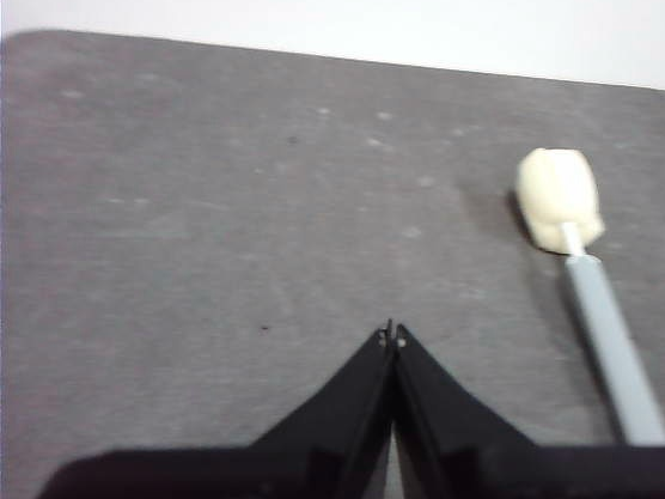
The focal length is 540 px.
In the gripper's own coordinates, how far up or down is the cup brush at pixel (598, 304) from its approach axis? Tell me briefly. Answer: You'd move 3.2 inches down.
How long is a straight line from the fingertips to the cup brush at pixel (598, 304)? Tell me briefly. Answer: Distance is 8.9 inches.
